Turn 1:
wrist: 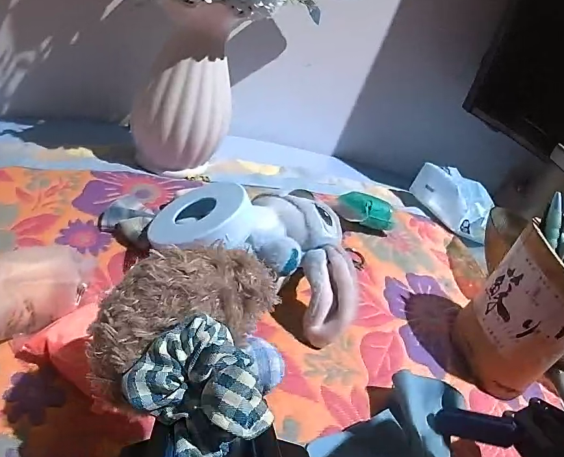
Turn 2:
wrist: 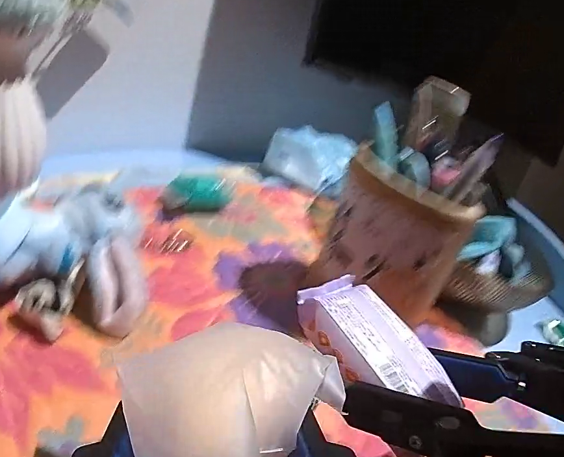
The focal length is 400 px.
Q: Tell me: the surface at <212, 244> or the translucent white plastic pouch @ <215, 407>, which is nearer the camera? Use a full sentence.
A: Of the surface at <212, 244> and the translucent white plastic pouch @ <215, 407>, nearest the camera position is the translucent white plastic pouch @ <215, 407>.
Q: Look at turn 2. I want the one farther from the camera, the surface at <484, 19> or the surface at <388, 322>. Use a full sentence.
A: Seen from the camera, of the surface at <484, 19> and the surface at <388, 322> the further one is the surface at <484, 19>.
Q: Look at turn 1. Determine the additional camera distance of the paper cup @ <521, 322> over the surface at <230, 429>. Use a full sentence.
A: Taking the surface at <230, 429> as the reference, the paper cup @ <521, 322> is farther away by 16.7 centimeters.
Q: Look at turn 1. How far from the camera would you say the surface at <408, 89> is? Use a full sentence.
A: The surface at <408, 89> has a depth from the camera of 53.9 centimeters.
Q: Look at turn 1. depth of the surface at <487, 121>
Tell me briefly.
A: The depth of the surface at <487, 121> is 47.8 centimeters.
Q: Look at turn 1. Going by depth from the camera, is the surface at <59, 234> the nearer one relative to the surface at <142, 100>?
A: yes
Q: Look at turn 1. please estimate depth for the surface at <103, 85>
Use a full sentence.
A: The estimated depth of the surface at <103, 85> from the camera is 41.8 centimeters.
